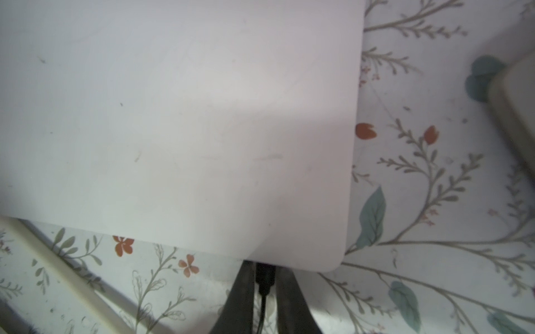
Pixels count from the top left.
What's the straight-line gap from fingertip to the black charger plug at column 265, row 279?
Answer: My estimate: 0.004 m.
